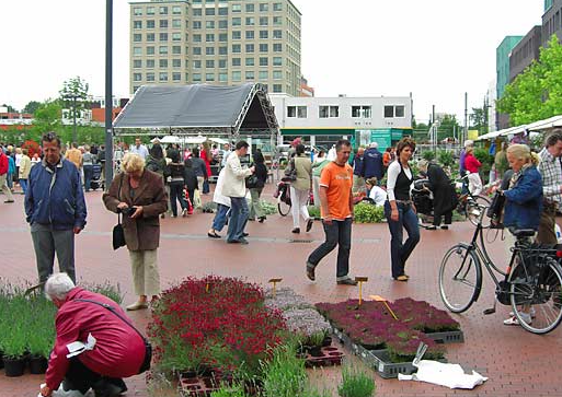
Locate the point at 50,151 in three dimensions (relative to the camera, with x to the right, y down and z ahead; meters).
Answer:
(-2.42, -0.50, 8.46)

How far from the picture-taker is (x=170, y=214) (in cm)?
2136

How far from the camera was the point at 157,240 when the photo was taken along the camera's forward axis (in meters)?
9.11

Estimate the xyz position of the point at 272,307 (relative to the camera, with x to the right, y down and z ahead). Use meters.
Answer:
(-0.09, 1.10, 8.01)

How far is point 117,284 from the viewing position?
10.0 metres

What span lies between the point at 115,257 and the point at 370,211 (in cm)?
849

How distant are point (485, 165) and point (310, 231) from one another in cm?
2146

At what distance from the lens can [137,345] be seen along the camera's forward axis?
581 cm

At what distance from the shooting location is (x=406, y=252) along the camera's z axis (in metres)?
11.0

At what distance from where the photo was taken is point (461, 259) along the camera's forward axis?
874 cm

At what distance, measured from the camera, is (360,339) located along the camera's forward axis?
702cm

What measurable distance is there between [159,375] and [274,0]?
4255mm

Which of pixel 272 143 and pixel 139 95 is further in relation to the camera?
pixel 272 143

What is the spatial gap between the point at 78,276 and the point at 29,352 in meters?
5.27

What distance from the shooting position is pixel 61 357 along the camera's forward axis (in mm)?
5614

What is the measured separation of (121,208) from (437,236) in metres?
9.64

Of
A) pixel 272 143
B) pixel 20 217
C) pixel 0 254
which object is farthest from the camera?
pixel 272 143

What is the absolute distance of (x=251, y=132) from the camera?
43563 mm

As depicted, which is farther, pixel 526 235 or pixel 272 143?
pixel 272 143

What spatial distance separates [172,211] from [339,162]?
38.4 feet

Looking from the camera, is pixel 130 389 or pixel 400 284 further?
pixel 400 284

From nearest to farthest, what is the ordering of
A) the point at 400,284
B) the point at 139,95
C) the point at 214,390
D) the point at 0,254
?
the point at 214,390
the point at 400,284
the point at 0,254
the point at 139,95

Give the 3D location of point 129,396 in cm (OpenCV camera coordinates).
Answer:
(-114, 150, 605)
